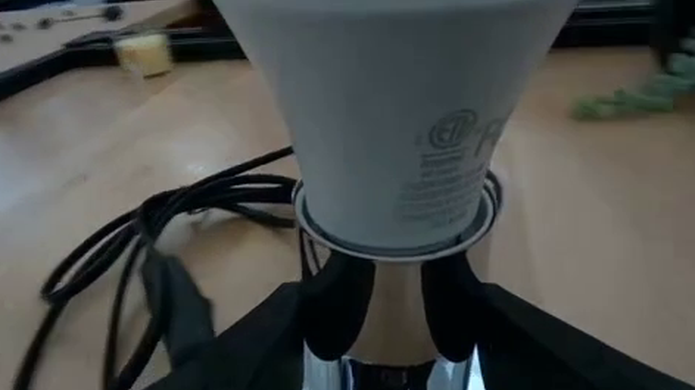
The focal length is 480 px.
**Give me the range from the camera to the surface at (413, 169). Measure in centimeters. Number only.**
6.9

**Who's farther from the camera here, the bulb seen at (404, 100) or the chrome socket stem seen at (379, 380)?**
chrome socket stem

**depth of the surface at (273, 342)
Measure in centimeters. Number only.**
7.4

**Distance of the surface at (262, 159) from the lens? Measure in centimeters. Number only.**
27.4

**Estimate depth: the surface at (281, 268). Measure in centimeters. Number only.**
20.1

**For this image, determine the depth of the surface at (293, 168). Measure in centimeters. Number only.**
28.5

